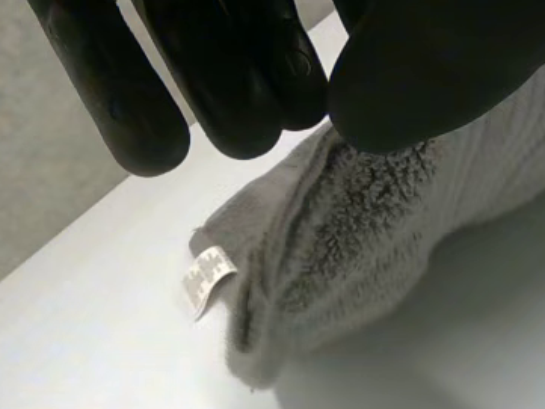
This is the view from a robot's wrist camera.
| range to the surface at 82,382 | 45.2 centimeters |
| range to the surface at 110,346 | 46.9 centimeters |
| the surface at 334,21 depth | 78.5 centimeters |
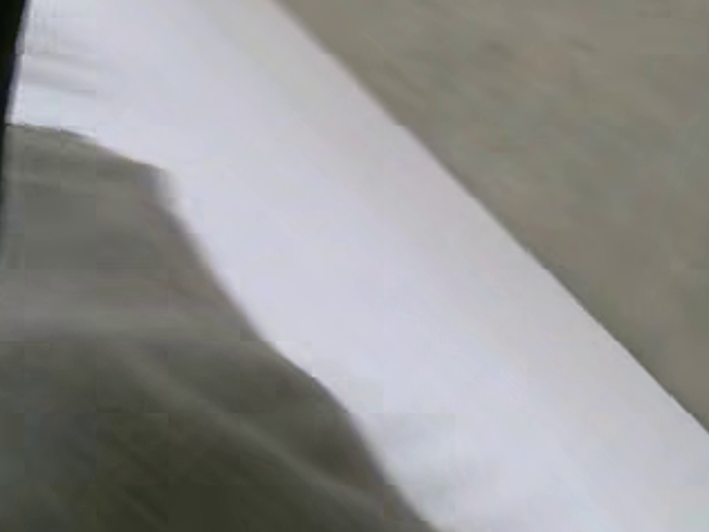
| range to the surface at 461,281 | 54.5 centimeters |
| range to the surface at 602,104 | 63.7 centimeters |
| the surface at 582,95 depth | 64.7 centimeters |
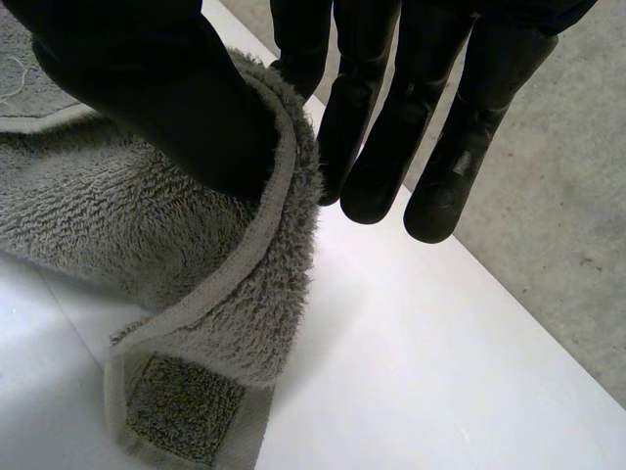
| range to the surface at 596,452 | 38.4 centimeters |
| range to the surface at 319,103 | 66.7 centimeters |
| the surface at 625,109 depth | 47.3 centimeters |
